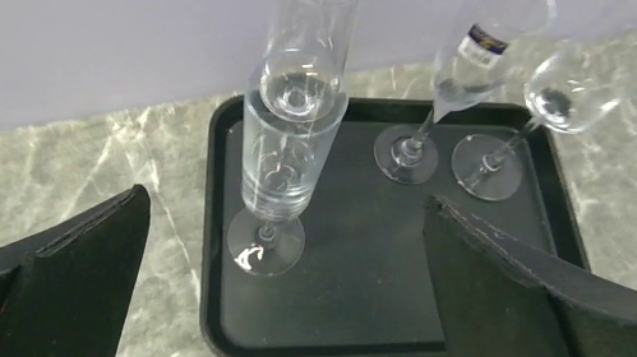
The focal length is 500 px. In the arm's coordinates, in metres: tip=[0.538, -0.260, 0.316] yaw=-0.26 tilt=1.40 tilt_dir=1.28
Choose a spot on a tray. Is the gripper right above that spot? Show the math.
Tray: pixel (355, 300)
Going straight down, the gripper lands at: (245, 341)
Error right in the image ≈ 0.092 m
Error up in the image ≈ 0.037 m
Image right, in the arm's axes = (cos(yaw), sin(yaw)) = (cos(-0.26), sin(-0.26)) = (0.966, -0.257)
Image up, in the arm's axes = (-sin(yaw), cos(yaw)) = (0.257, 0.966)
Move = error right · image right + error up · image up = 0.092 · (0.966, -0.257) + 0.037 · (0.257, 0.966) = (0.098, 0.012) m
New position = tip + move = (0.538, -0.260) + (0.098, 0.012) = (0.636, -0.248) m
Length of the move = √(0.098² + 0.012²) = 0.099 m
Lined up (within 0.02 m)? 0.099 ≥ 0.02, so no
